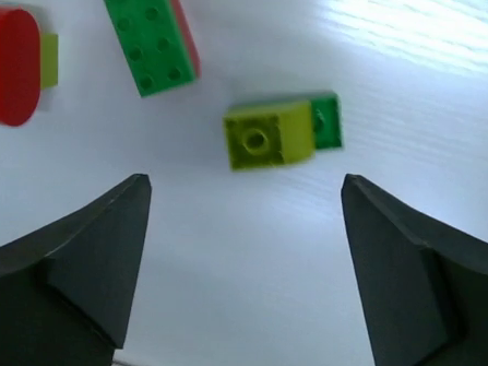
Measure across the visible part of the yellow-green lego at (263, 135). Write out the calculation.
Real size ~ 4.7 cm
Opposite edges: (226, 139), (312, 131)
Size in pixels = sqrt((312 - 226)**2 + (139 - 131)**2) = 86 px
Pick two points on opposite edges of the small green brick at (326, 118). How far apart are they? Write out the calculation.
Real size ~ 3.0 cm
Opposite edges: (324, 96), (329, 148)
Size in pixels = sqrt((329 - 324)**2 + (148 - 96)**2) = 52 px
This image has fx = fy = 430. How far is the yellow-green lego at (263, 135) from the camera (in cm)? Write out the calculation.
Depth = focal length * real size / size in pixels = 430 * 4.7 / 86 = 23.5 cm
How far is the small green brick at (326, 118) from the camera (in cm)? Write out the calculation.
Depth = focal length * real size / size in pixels = 430 * 3.0 / 52 = 24.8 cm
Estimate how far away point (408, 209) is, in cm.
10.8
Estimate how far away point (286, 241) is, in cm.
27.9
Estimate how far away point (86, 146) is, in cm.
27.5
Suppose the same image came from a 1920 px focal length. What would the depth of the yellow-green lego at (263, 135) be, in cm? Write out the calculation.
Depth = focal length * real size / size in pixels = 1920 * 4.7 / 86 = 104.9 cm
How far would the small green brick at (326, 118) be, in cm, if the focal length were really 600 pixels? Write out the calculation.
Depth = focal length * real size / size in pixels = 600 * 3.0 / 52 = 34.6 cm
